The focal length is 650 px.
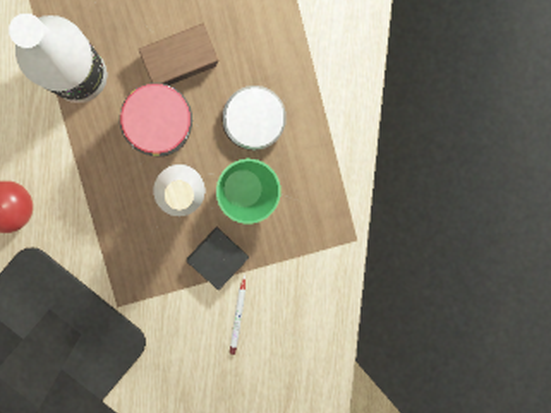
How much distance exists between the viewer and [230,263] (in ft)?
2.891

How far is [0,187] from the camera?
0.811 m

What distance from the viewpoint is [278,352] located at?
934mm

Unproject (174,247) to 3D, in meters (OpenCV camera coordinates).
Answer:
(-0.141, 0.057, 0.901)

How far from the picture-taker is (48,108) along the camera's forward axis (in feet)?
2.835

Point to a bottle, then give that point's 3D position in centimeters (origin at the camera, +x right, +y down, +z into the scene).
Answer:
(57, 57), at (-21.9, -14.9, 64.2)

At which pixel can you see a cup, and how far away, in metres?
(248, 191), 0.906 metres

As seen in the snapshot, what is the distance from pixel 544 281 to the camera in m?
0.768

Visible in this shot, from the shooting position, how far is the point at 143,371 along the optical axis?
0.908 metres

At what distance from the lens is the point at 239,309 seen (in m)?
0.911

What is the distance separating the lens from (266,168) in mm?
838
